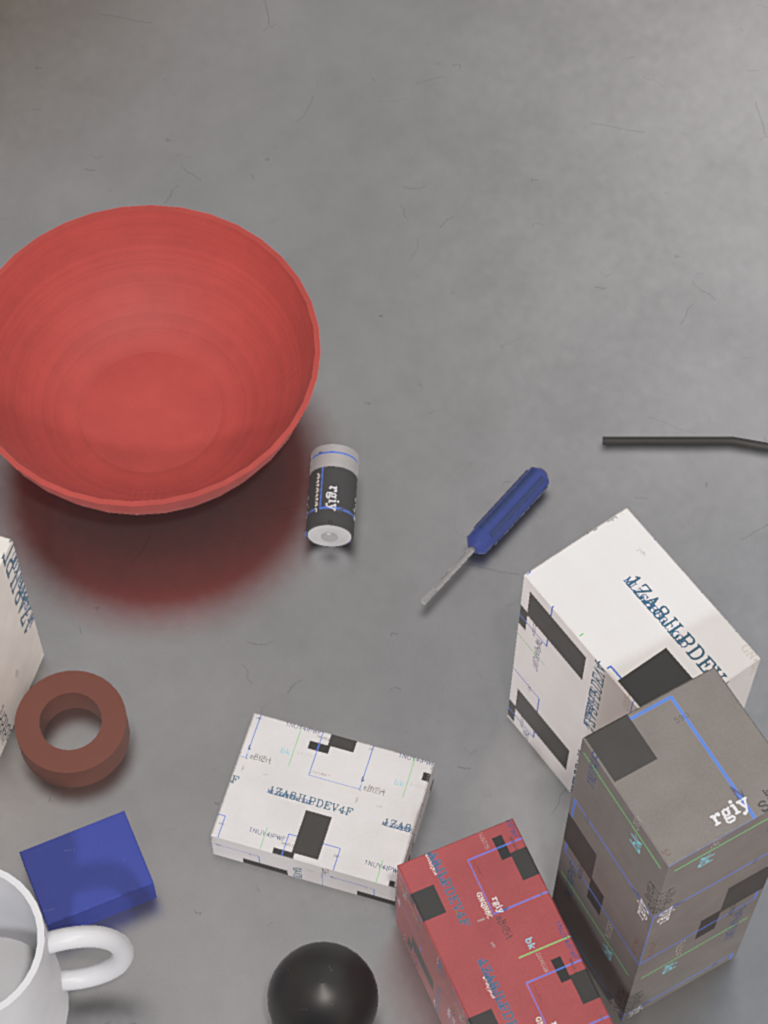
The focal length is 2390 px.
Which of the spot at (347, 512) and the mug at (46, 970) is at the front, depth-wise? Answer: the mug at (46, 970)
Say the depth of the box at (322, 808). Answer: 3.9 ft
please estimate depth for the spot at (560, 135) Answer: 4.7 ft
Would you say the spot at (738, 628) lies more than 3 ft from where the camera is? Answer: yes
